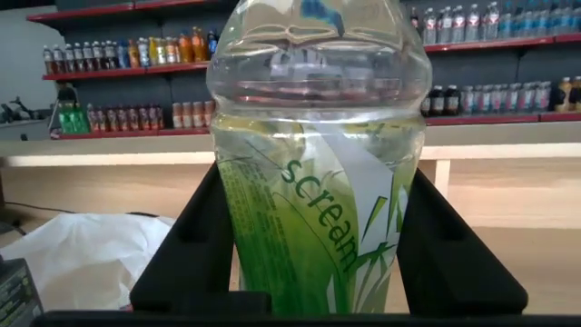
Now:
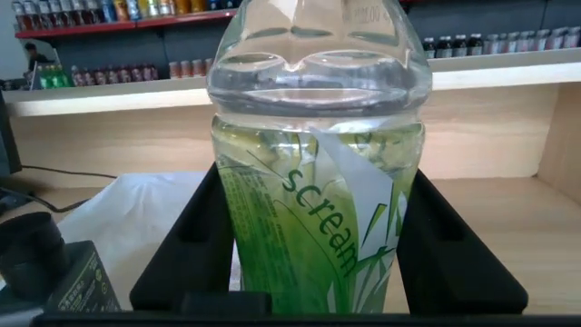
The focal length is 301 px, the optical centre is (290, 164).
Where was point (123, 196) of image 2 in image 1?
[60, 228]
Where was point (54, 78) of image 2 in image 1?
[72, 114]
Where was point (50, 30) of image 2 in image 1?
[72, 74]
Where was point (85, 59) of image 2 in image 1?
[100, 99]
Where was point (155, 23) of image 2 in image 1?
[162, 69]
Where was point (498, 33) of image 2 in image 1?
[473, 85]
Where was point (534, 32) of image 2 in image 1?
[507, 85]
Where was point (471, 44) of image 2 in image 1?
[448, 94]
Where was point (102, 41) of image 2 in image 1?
[116, 83]
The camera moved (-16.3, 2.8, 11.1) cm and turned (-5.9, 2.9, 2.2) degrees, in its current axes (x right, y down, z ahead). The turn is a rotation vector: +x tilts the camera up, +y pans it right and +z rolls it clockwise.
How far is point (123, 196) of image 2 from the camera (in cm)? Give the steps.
Match in image 1: (60, 228)
Lens distortion: small
Corrected for the turn = (60, 228) rotated by (5.9, -2.9, -2.2) degrees = (42, 207)
Parallax in x = 42 - 123 = -81 px
Pixels from centre = 42 - 290 = -248 px
Depth = (focal length * move right - pixels from centre * move ahead) / parallax = (301 * (-16.3) - (-248) * 11.1) / (-81) = (-4906.3 - (-2752.8)) / (-81) = -2153.5 / (-81) = 26.6 cm
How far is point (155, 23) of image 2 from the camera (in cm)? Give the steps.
Match in image 1: (162, 69)
Lens distortion: small
Corrected for the turn = (162, 69) rotated by (5.9, -2.9, -2.2) degrees = (134, 37)
Parallax in x = 134 - 155 = -21 px
Pixels from centre = 134 - 290 = -156 px
Depth = (focal length * move right - pixels from centre * move ahead) / parallax = (301 * (-16.3) - (-156) * 11.1) / (-21) = (-4906.3 - (-1731.6)) / (-21) = -3174.7 / (-21) = 151.2 cm
